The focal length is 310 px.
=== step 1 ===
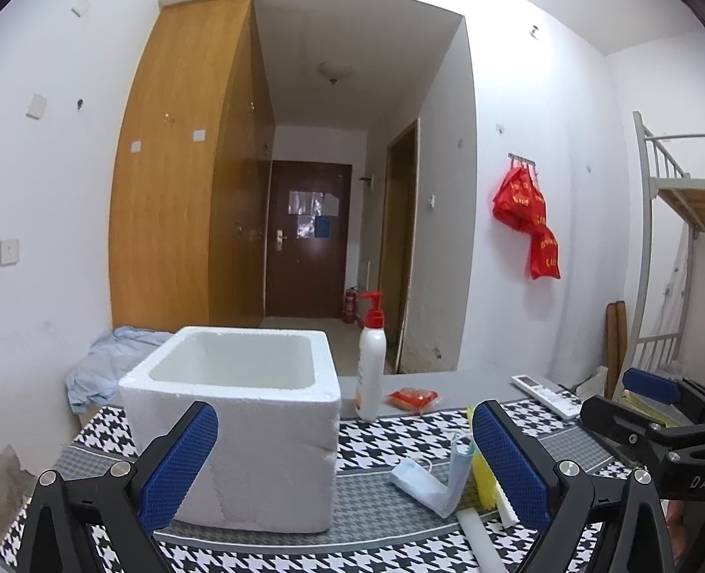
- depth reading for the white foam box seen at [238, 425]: 194 mm.
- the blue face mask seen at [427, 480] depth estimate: 293 mm.
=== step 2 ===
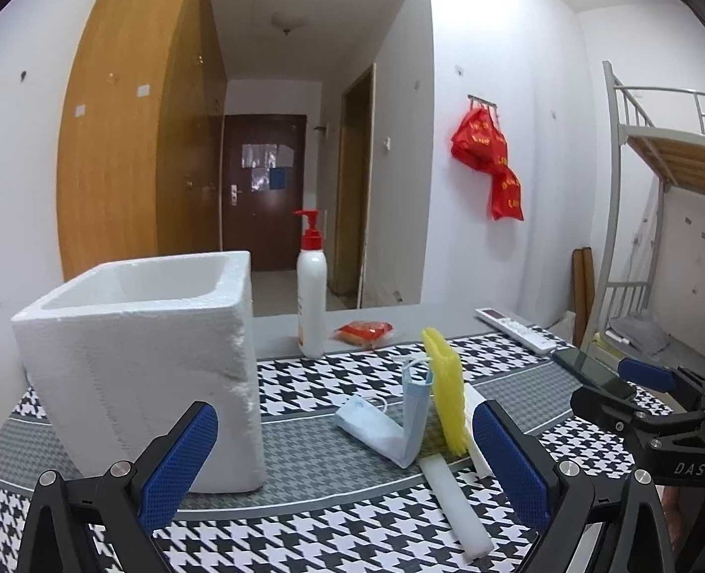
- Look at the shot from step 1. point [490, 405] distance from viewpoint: 98 mm.
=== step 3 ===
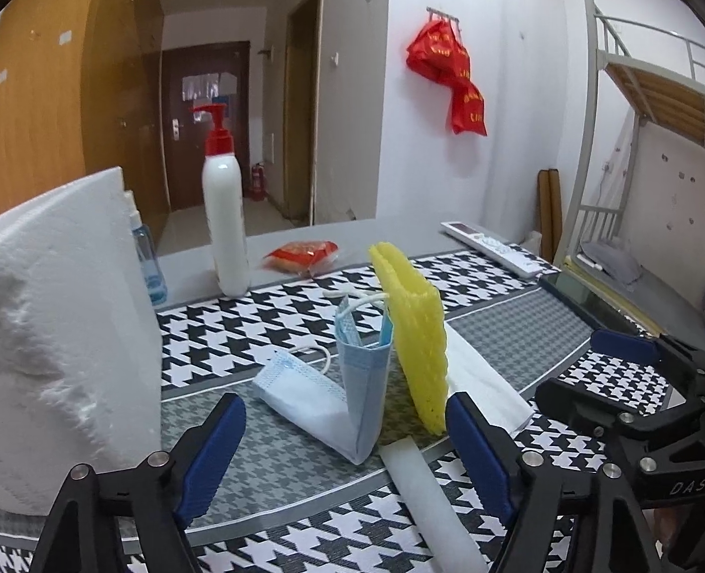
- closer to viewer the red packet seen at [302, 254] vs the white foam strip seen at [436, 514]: The white foam strip.
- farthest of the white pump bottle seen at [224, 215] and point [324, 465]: The white pump bottle seen at [224, 215].
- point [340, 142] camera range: 1602 mm.
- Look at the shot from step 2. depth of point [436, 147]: 1339 mm.
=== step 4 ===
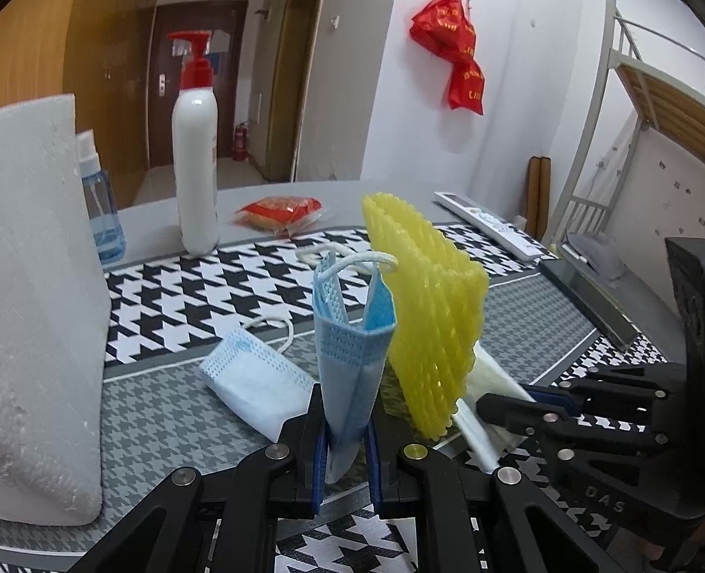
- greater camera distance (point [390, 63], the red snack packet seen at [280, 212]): Point [390, 63].
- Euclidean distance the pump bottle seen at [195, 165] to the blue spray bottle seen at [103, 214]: 108 mm.
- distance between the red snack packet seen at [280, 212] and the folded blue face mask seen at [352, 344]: 249 mm.
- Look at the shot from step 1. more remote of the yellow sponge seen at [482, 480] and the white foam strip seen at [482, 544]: The yellow sponge.
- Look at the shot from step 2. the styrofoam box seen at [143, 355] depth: 142 mm.
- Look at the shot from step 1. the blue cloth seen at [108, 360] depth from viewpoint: 981 mm.
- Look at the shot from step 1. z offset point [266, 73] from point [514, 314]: 702 mm.
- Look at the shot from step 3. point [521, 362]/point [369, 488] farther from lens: Point [521, 362].
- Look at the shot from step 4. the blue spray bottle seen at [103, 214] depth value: 208 mm.
